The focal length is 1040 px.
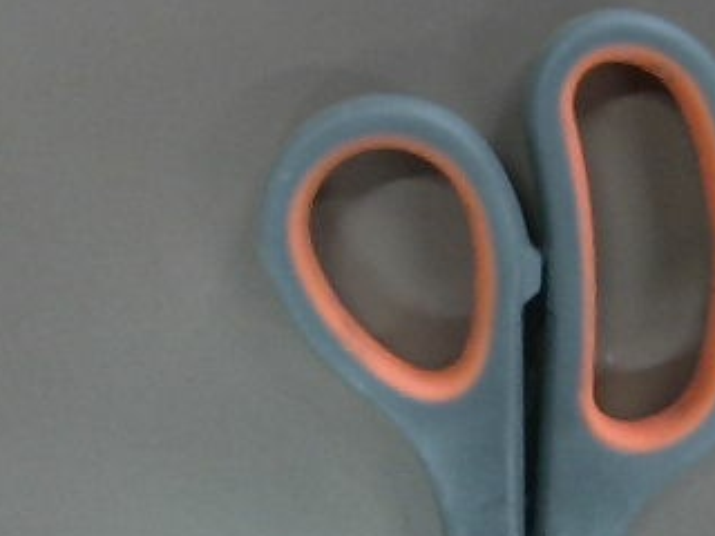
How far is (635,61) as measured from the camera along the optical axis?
160 millimetres

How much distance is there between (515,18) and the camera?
0.532ft

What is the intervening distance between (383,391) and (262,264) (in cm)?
2.9

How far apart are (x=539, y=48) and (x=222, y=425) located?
0.081 m

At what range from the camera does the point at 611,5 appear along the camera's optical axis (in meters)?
0.161

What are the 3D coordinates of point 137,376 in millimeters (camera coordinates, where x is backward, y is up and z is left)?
(-176, -18, 37)

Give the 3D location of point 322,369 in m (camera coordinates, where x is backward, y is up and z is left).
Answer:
(-0.174, -0.017, 0.006)

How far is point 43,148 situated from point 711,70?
106mm

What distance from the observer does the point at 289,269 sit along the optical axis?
168 millimetres

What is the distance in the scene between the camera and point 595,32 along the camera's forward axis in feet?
0.520

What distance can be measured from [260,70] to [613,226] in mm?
62

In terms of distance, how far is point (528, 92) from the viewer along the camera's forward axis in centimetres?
16.2

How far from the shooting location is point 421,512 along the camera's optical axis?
0.177 metres

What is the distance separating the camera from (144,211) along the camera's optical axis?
17.0 centimetres

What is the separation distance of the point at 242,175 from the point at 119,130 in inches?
0.81

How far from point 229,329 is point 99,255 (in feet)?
0.079

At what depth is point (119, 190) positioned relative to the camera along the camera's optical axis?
0.557ft

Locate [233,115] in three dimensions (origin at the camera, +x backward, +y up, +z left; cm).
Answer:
(-16.7, 2.4, 2.0)
